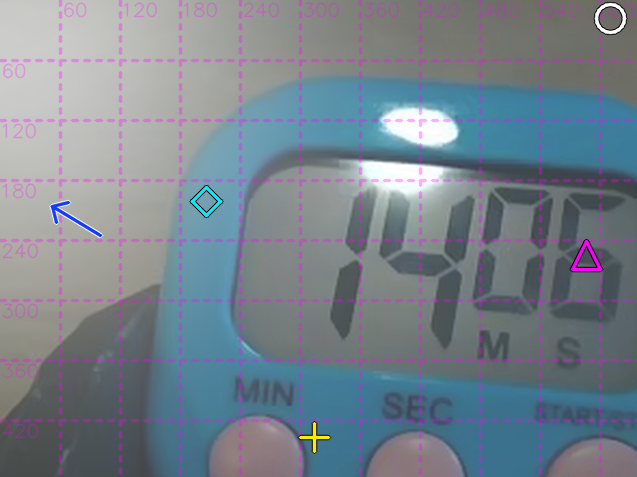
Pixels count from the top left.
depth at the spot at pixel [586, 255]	9.1 cm
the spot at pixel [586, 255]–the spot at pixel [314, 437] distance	3.4 cm
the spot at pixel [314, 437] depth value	8.8 cm
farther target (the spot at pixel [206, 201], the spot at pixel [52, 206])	the spot at pixel [52, 206]
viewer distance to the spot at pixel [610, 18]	30.3 cm
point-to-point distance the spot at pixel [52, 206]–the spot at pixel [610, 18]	21.2 cm
